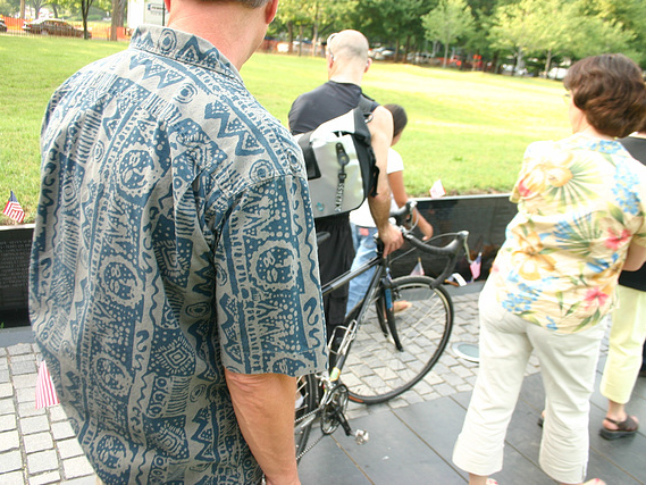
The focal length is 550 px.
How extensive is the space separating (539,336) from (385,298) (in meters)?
1.16

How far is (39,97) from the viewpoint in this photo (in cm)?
534

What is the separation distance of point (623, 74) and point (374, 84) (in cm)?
1101

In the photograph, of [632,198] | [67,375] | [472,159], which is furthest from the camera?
[472,159]

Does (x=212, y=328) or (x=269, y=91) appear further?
(x=269, y=91)

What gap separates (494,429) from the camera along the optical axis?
259 cm

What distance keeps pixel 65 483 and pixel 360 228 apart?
2597 mm

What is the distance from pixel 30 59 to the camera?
551 centimetres

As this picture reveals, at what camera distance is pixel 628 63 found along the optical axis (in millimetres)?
2291

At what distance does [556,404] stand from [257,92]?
7047mm

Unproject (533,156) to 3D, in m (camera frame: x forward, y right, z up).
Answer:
(2.31, 0.88, 0.36)

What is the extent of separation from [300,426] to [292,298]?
180cm

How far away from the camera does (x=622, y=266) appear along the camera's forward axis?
2392 millimetres

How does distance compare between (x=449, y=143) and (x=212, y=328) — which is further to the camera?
(x=449, y=143)

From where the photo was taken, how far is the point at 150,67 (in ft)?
3.54

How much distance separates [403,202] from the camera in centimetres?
442

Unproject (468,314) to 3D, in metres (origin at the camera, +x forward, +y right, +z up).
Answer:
(5.19, 1.37, -0.67)

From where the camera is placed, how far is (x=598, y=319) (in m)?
2.31

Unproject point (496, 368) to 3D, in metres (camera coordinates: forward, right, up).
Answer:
(2.54, 0.80, -0.58)

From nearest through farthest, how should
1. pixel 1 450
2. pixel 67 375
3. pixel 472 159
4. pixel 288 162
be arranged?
pixel 288 162
pixel 67 375
pixel 1 450
pixel 472 159

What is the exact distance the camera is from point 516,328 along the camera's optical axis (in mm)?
2430

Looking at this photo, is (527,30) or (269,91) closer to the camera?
(269,91)

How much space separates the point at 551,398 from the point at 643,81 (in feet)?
4.69
